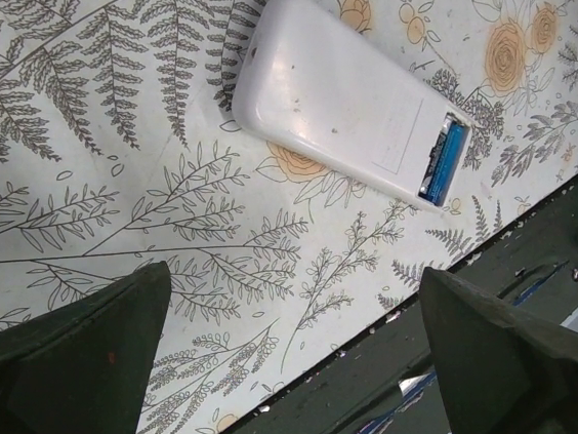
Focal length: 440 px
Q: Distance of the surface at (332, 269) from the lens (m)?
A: 0.219
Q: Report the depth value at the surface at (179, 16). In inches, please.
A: 6.2
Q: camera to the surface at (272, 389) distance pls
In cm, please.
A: 21.4
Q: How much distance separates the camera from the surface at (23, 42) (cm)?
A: 13.5
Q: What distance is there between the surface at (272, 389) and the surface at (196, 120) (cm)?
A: 13.2
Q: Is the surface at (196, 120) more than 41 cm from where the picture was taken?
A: No
